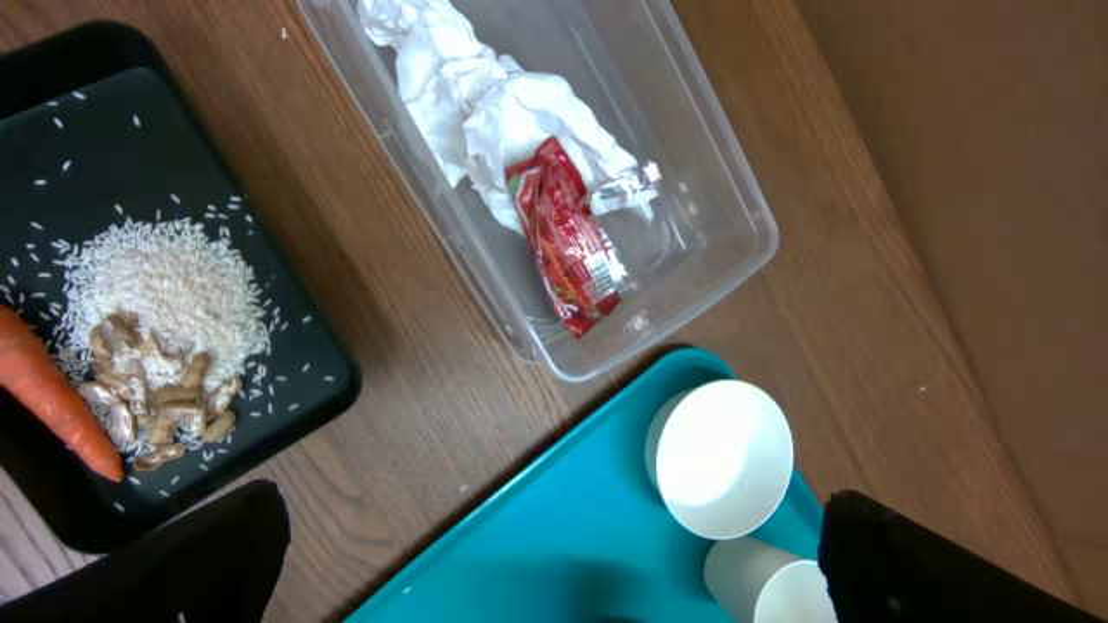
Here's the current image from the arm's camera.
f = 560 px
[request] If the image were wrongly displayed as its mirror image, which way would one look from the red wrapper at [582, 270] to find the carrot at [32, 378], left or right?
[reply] right
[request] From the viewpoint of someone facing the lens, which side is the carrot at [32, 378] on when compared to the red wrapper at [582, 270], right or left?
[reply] right
